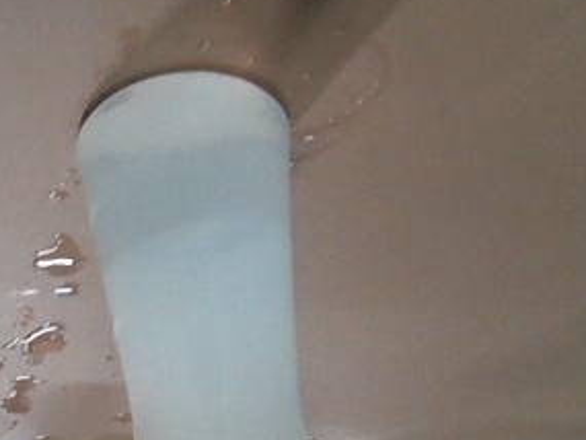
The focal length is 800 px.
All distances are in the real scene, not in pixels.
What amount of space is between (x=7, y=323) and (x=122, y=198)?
187 millimetres

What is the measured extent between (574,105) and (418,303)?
17.7 cm

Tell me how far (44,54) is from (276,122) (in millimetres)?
73

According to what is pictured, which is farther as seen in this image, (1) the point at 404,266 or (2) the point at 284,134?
(1) the point at 404,266

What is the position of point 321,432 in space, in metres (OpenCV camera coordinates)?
(0.025, 0.190, 0.713)

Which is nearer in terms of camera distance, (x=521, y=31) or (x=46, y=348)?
(x=521, y=31)

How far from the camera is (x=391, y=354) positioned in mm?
536

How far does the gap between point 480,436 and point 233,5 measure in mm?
689

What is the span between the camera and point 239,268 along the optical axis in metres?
0.223

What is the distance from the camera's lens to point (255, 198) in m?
0.234

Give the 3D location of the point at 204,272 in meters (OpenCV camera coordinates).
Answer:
(-0.025, 0.015, 0.221)

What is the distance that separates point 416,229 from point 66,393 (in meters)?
0.265

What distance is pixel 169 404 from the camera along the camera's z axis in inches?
8.17

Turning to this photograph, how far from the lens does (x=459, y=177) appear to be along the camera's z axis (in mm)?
331

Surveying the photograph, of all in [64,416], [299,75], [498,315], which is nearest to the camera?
[299,75]

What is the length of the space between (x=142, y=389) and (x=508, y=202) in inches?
7.96

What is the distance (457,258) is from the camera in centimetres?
40.4

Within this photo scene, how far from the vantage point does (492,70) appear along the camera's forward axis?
0.272 m

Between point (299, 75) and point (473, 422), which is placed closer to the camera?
point (299, 75)

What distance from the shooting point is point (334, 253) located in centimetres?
37.5

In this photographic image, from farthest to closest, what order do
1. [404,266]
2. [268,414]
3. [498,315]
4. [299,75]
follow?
[498,315] > [404,266] > [299,75] > [268,414]

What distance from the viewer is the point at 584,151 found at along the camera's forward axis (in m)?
0.331

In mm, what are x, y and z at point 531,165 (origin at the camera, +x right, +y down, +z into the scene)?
(91, -20, 333)
